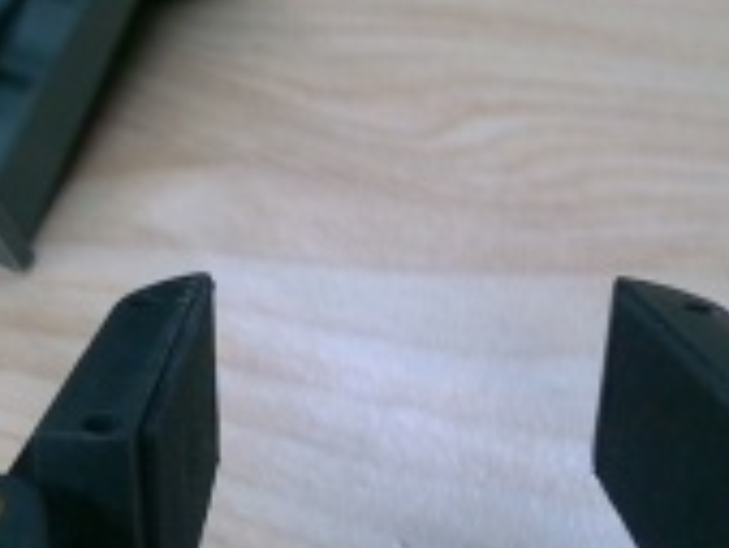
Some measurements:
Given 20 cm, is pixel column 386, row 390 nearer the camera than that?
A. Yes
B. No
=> A
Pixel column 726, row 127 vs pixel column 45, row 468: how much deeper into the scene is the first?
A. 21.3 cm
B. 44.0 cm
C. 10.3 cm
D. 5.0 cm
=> C
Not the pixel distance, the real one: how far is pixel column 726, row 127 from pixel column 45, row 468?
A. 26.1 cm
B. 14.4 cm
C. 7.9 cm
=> B
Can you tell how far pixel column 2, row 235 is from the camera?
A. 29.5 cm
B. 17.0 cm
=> B
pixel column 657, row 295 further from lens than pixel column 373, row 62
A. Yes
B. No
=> B
